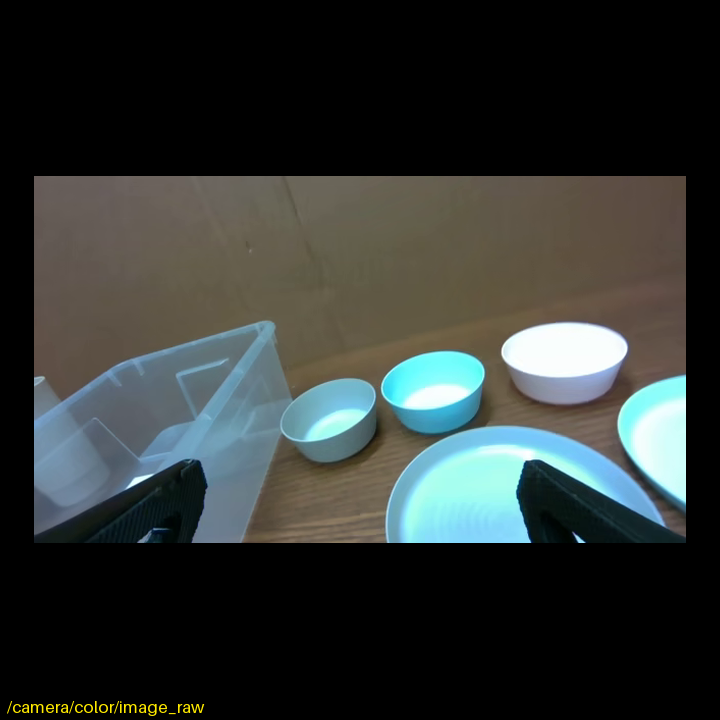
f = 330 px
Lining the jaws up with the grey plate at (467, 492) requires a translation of 9.6 centimetres to the right and 15.5 centimetres down.
